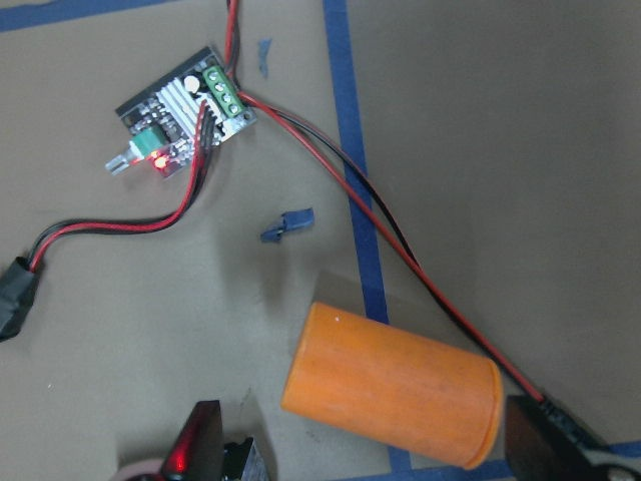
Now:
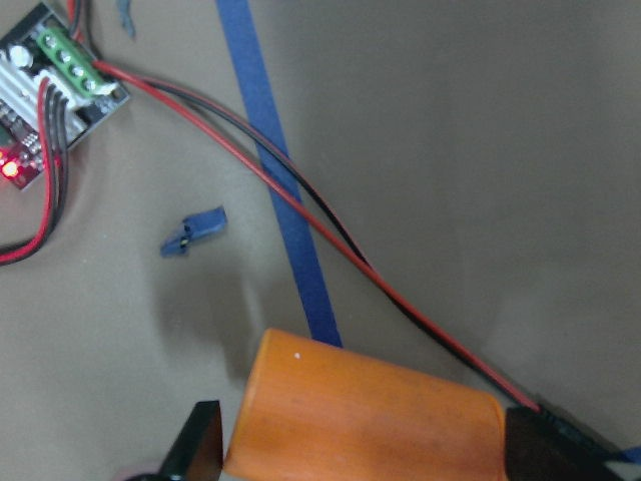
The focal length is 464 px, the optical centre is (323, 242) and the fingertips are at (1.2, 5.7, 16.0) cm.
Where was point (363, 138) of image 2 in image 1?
[424, 169]
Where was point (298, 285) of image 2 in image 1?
[361, 275]
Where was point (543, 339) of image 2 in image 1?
[550, 342]
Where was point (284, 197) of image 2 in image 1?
[360, 206]
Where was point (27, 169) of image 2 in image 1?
[172, 164]
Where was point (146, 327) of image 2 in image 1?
[240, 294]
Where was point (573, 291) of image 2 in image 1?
[577, 306]
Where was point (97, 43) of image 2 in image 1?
[238, 78]
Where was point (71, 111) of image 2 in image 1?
[216, 126]
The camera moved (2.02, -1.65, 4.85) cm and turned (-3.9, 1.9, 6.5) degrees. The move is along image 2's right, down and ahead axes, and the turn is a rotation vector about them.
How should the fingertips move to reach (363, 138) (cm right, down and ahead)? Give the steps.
Match in image 1: (424, 169)
Lens distortion: small
Without the rotation = (424, 169) rotated by (3.9, -1.9, -6.5) degrees = (399, 127)
Parallax in x = 399 − 363 = 36 px
Pixels from centre = 399 − 323 = 76 px
Depth = (focal length × move right − pixels from centre × move ahead) ÷ parallax = (464 × 2.02 − 76 × 4.85) ÷ 36 = (937.28 − 368.6) ÷ 36 = 568.68 ÷ 36 = 15.8 cm
Right of the camera = (x − centre x) × depth ÷ focal length = (363 − 323) × 15.8 ÷ 464 = 1.4 cm
Down from the camera = (y − centre y) × depth ÷ focal length = (138 − 242) × 15.8 ÷ 464 = -3.5 cm
From the fingertips = (right, down, depth) − fingertips = (1.4, -3.5, 15.8) − (1.2, 5.7, 16.0) = (0.2, -9.2, -0.2) cm
Between the fingers? no
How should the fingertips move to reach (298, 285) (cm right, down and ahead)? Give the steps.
Match in image 1: (361, 275)
Lens distortion: small
Without the rotation = (361, 275) rotated by (3.9, -1.9, -6.5) degrees = (347, 240)
Parallax in x = 347 − 298 = 49 px
Pixels from centre = 347 − 323 = 24 px
Depth = (focal length × move right − pixels from centre × move ahead) ÷ parallax = (464 × 2.02 − 24 × 4.85) ÷ 49 = (937.28 − 116.4) ÷ 49 = 820.88 ÷ 49 = 16.8 cm
Right of the camera = (x − centre x) × depth ÷ focal length = (298 − 323) × 16.8 ÷ 464 = -0.9 cm
Down from the camera = (y − centre y) × depth ÷ focal length = (285 − 242) × 16.8 ÷ 464 = 1.6 cm
From the fingertips = (right, down, depth) − fingertips = (-0.9, 1.6, 16.8) − (1.2, 5.7, 16.0) = (-2.1, -4.1, 0.8) cm
Between the fingers? no
